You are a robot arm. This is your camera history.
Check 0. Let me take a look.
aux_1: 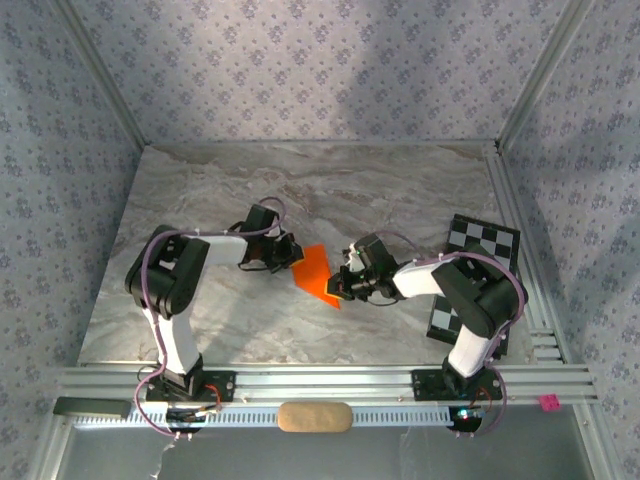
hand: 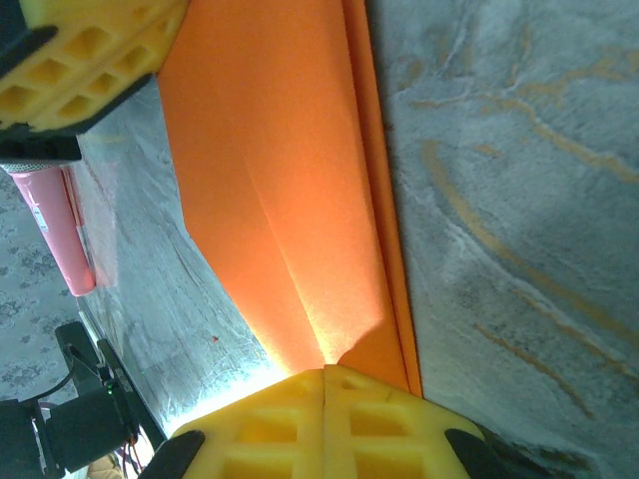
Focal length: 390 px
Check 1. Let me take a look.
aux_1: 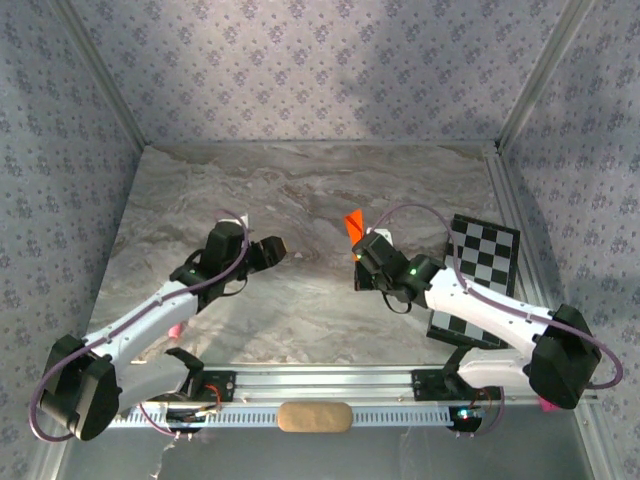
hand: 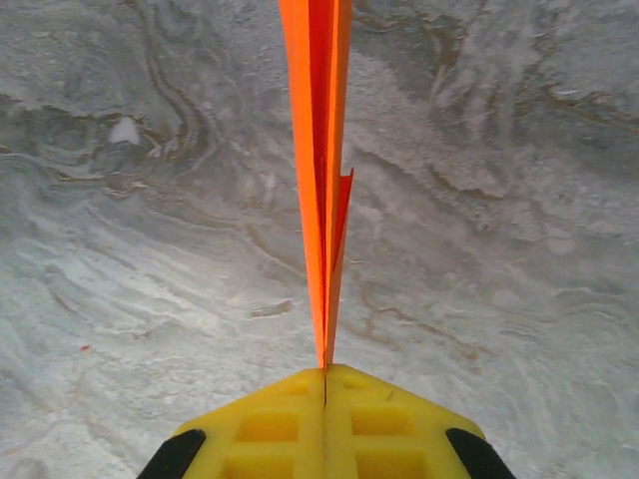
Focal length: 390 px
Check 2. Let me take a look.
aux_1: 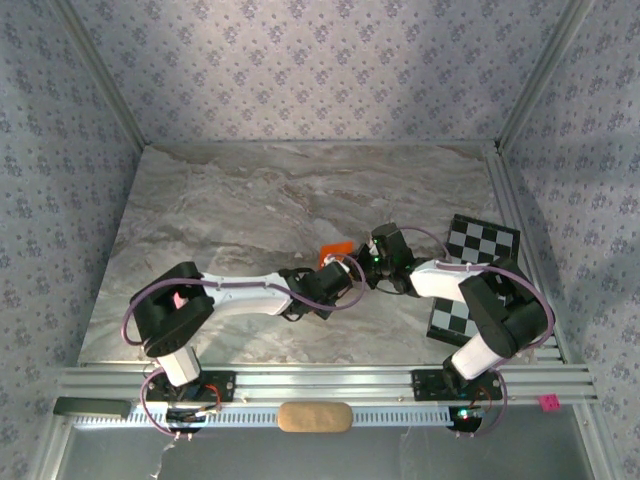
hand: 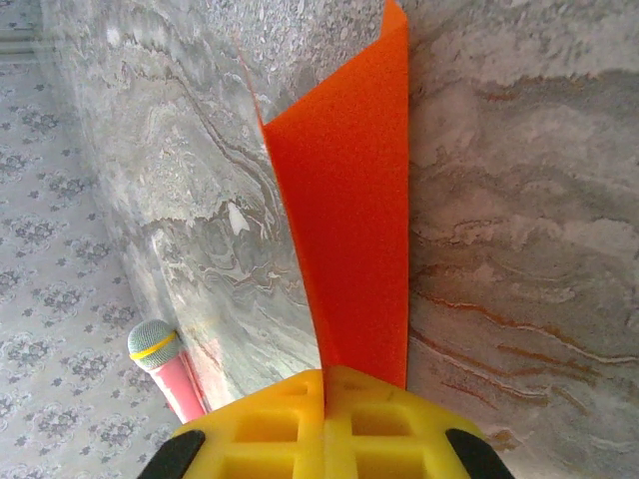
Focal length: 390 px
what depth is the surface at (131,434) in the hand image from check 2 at Approx. 630 millimetres.
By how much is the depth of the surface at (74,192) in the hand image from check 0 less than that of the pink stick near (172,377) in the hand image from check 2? 78 millimetres.
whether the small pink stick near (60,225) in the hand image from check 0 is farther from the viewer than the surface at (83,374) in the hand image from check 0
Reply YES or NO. NO.
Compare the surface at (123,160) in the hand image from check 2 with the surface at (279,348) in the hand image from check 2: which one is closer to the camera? The surface at (279,348) in the hand image from check 2.
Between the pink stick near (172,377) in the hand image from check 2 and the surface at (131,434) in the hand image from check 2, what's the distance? Approx. 289 millimetres.
